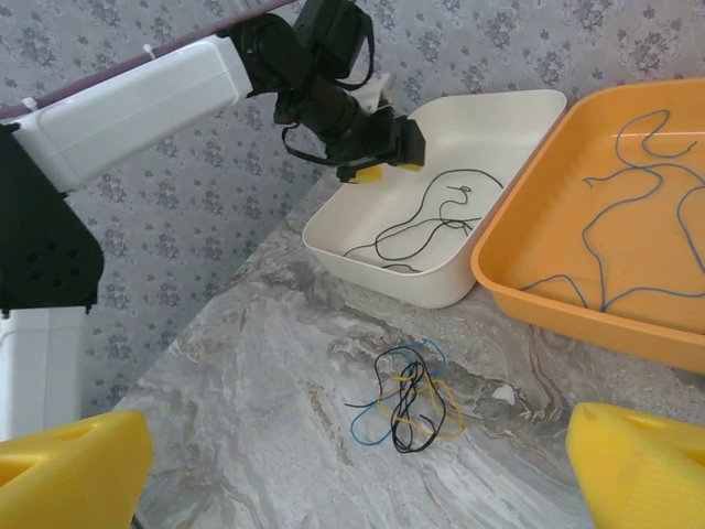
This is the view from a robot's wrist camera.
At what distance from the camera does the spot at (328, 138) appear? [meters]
About 0.468 m
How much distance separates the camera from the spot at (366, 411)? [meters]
About 0.455 m
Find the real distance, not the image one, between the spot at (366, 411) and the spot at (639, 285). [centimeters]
About 29.8 cm
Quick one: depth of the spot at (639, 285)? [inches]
About 16.2 in
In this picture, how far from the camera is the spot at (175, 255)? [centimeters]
About 75.5 cm
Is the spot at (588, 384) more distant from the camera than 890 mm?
No
